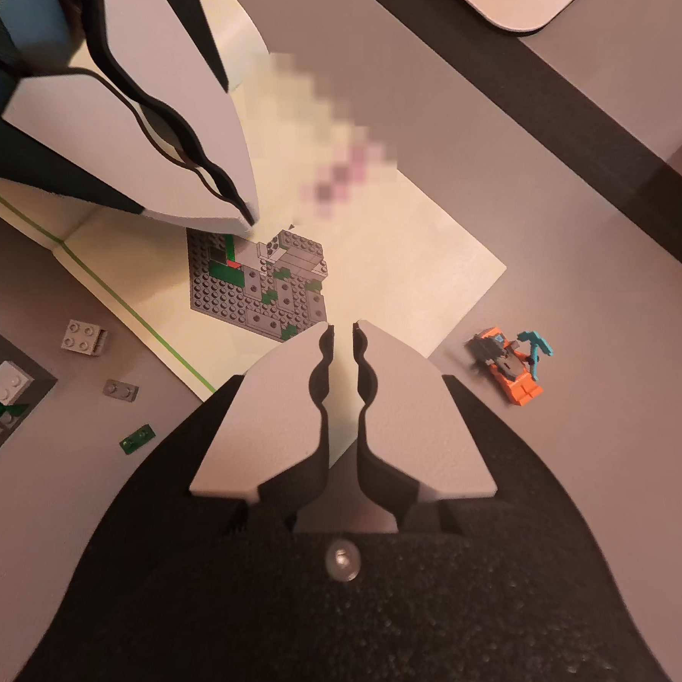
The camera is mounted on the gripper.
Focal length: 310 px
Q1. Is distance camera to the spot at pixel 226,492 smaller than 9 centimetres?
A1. yes

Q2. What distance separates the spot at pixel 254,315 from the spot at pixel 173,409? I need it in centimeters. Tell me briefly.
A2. About 6.8 centimetres, straight-line.

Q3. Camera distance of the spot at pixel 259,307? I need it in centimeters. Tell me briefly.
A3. The camera is 17.7 centimetres from the spot at pixel 259,307.

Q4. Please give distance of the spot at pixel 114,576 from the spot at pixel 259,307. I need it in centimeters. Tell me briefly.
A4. Around 13.9 centimetres.

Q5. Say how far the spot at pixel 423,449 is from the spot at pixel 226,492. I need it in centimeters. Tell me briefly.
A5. That's roughly 4.4 centimetres.

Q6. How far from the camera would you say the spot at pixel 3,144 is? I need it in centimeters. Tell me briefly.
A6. About 8.9 centimetres from the camera.

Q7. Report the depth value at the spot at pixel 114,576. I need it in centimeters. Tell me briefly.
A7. I'd estimate 5.1 centimetres.

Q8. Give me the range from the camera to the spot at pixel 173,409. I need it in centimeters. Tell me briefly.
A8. I'd estimate 16.9 centimetres.

